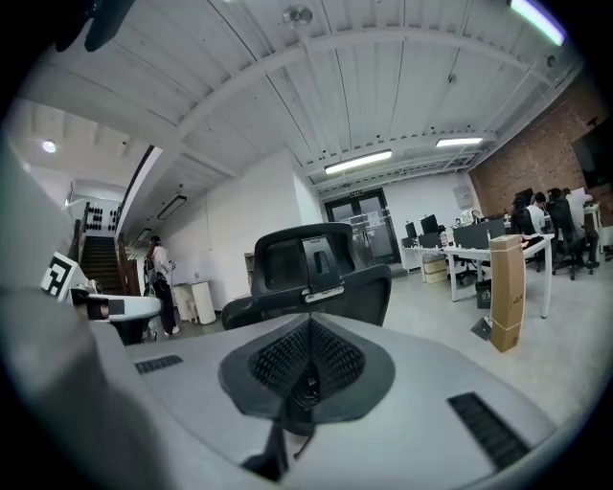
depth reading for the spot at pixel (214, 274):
2.43m
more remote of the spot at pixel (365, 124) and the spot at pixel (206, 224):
the spot at pixel (206, 224)
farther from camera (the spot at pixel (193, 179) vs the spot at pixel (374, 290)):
the spot at pixel (193, 179)
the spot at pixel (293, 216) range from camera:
1.97m
